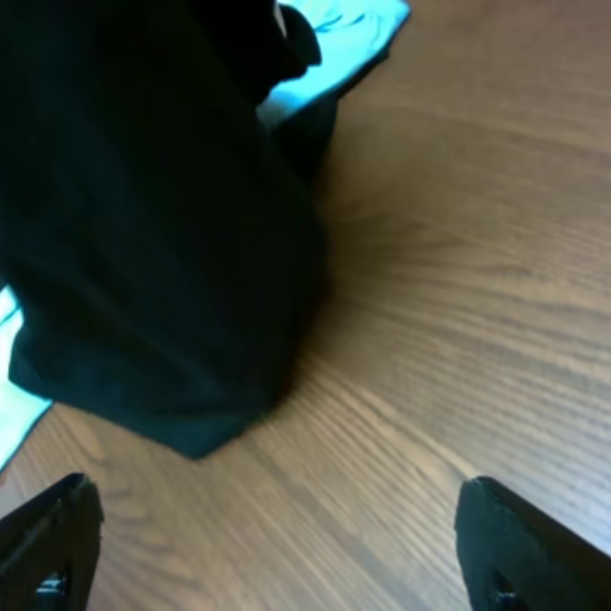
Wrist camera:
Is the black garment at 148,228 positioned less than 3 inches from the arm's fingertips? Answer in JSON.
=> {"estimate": false}
